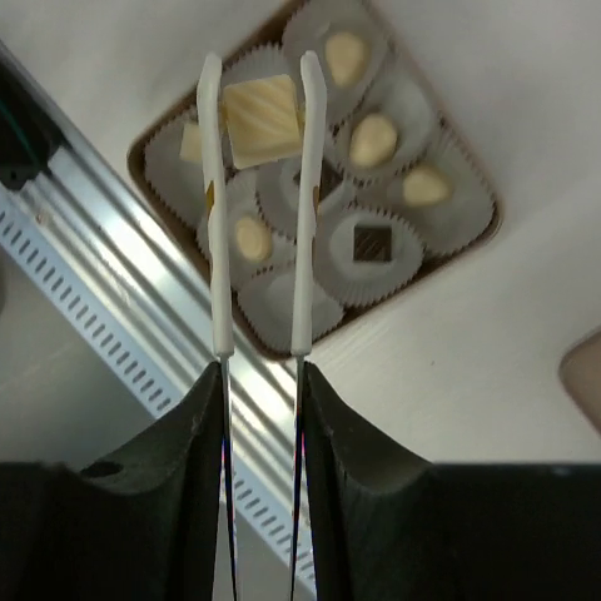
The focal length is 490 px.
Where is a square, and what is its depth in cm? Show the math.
Location: (262, 112)
Opposite edges: (256, 80), (270, 160)
Apparent span = sqrt((270 - 256)**2 + (160 - 80)**2) = 81 px
Physical span ~ 2.7 cm
Depth = focal length * physical span / apparent span = 490 * 2.7 / 81 = 16.3 cm
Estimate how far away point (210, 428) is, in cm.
9.9
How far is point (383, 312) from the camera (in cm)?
37.0
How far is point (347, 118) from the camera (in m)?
0.316
